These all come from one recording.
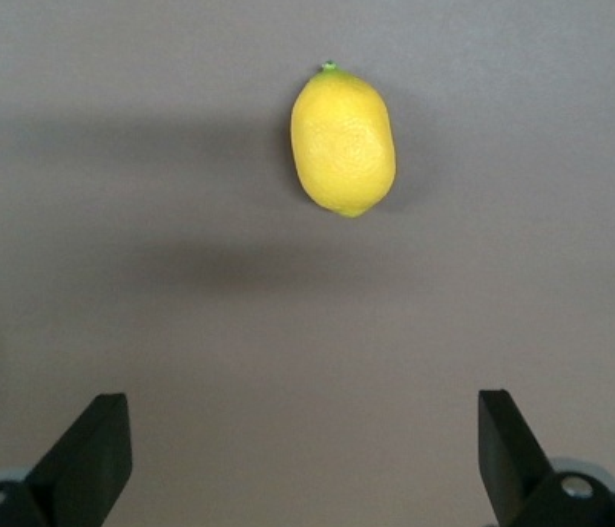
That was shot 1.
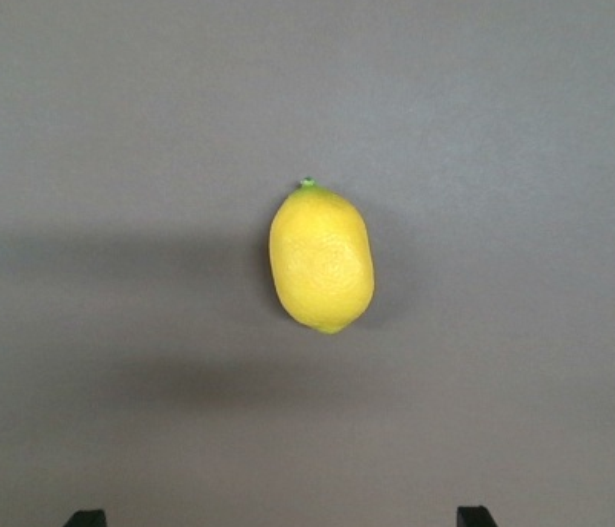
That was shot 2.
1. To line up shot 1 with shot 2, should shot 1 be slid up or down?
down
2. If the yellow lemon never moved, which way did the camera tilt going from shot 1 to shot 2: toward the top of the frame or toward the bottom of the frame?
toward the top of the frame
